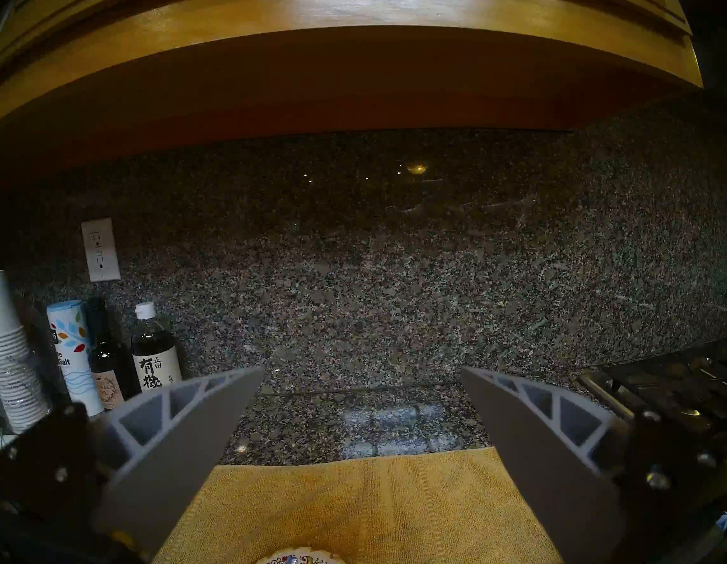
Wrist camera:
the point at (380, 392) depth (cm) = 55.9
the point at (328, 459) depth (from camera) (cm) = 39.7
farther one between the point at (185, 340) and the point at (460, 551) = point at (185, 340)
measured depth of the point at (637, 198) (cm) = 52.9
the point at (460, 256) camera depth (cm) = 53.3
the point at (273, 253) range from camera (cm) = 51.5
